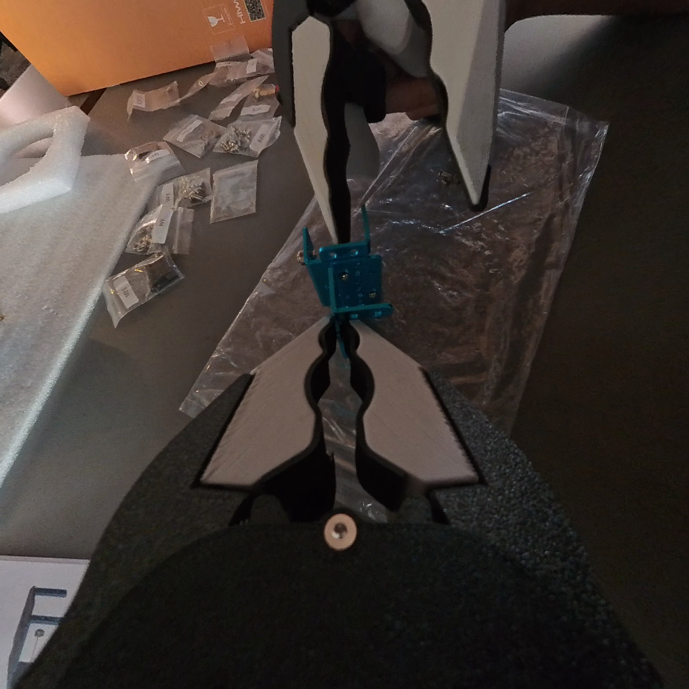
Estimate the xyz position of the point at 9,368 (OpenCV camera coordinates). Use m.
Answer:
(-0.241, 0.017, 0.208)

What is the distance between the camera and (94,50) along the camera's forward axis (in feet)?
1.008

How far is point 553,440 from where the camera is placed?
0.141 m

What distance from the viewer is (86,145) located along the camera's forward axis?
11.95 inches

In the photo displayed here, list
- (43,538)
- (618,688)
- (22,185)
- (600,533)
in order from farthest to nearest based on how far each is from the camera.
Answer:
(22,185)
(43,538)
(600,533)
(618,688)

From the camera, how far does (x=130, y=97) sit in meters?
0.316

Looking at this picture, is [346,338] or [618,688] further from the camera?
[346,338]

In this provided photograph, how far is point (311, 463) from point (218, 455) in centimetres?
2.2

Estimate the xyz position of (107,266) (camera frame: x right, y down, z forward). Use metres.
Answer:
(-0.188, -0.062, 0.229)

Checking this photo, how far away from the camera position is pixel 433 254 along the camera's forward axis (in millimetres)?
188

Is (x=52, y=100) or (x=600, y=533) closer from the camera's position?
(x=600, y=533)

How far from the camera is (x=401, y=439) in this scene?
0.073 m

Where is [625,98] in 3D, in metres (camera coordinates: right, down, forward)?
(0.201, -0.176, 0.207)

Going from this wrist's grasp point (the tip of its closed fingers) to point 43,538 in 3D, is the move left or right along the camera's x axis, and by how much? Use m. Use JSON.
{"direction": "left", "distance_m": 0.171}

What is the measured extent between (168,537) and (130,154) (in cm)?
34.6

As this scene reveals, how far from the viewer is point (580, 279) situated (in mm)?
166

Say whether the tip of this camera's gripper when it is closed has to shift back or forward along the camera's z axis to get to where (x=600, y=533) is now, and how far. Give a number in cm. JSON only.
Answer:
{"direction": "back", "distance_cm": 2.7}

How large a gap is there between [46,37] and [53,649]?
20.26 inches

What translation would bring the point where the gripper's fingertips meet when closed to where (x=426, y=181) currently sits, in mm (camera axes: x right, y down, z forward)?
(59, -104, 58)

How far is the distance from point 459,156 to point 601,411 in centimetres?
13.7

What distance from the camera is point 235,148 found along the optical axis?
25.9 centimetres

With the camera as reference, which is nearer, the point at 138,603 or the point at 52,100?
the point at 138,603

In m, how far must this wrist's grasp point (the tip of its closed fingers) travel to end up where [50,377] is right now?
0.212

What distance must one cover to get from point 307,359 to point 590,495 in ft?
0.467

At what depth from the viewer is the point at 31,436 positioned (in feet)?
0.622

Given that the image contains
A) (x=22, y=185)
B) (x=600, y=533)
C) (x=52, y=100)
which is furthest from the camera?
(x=52, y=100)

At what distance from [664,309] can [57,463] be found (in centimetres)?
36.1
